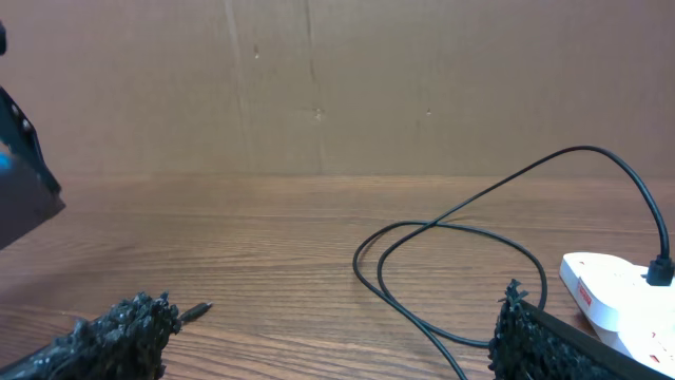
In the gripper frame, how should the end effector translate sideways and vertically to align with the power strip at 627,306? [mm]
Right 219 millimeters, down 115 millimeters.
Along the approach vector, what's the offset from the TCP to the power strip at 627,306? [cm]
12.5 centimeters.
